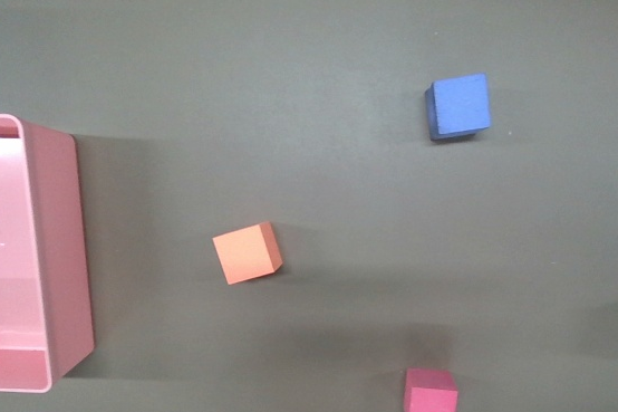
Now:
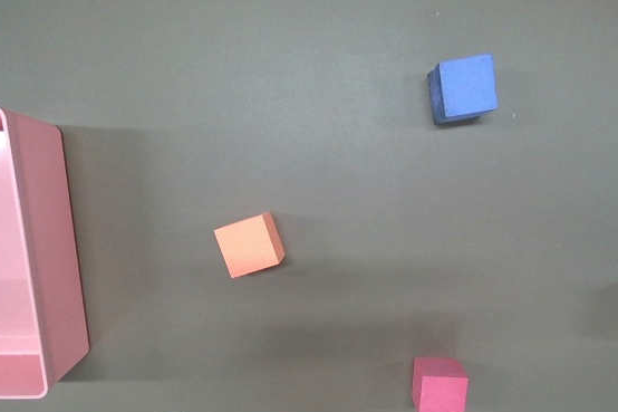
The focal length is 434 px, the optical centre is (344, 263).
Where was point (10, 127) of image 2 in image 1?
[26, 136]
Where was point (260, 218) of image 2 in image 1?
[258, 227]
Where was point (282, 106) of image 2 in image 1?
[283, 120]
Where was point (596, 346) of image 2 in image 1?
[590, 365]
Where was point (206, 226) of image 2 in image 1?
[207, 233]
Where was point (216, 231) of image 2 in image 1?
[215, 239]
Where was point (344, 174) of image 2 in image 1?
[341, 187]
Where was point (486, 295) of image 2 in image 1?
[480, 309]
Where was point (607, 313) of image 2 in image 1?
[602, 331]
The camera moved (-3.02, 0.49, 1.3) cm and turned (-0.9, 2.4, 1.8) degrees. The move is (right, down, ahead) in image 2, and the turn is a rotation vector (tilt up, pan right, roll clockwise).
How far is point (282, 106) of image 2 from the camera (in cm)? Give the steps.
Match in image 1: (283, 120)
Lens distortion: small
Without the rotation = (283, 120) rotated by (0.9, -2.4, -1.8) degrees = (259, 114)
Disparity in x = 259 - 282 = -23 px
Pixels from centre = 259 - 344 = -85 px
Depth = (focal length * move right - pixels from centre * move ahead) / disparity = (434 * (-3.02) - (-85) * 1.3) / (-23) = (-1310.68 - (-110.5)) / (-23) = -1200.18 / (-23) = 52.2 cm
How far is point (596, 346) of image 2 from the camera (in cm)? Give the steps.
Match in image 1: (590, 365)
Lens distortion: small
Without the rotation = (590, 365) rotated by (0.9, -2.4, -1.8) degrees = (569, 348)
Disparity in x = 569 - 596 = -27 px
Pixels from centre = 569 - 344 = 225 px
Depth = (focal length * move right - pixels from centre * move ahead) / disparity = (434 * (-3.02) - 225 * 1.3) / (-27) = (-1310.68 - 292.5) / (-27) = -1603.18 / (-27) = 59.4 cm
